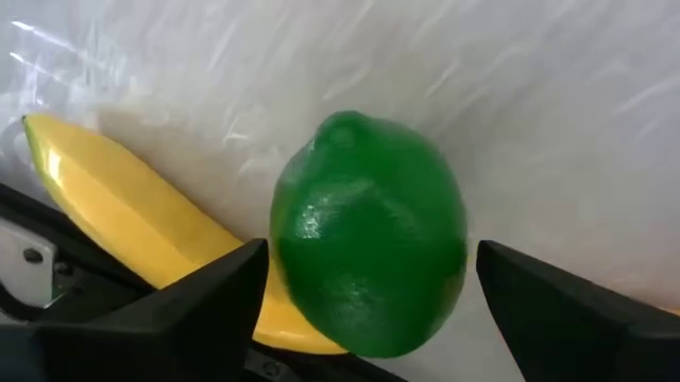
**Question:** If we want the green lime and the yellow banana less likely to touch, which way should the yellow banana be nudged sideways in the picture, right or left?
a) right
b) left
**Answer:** b

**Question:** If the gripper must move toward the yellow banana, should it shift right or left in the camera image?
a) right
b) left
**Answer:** b

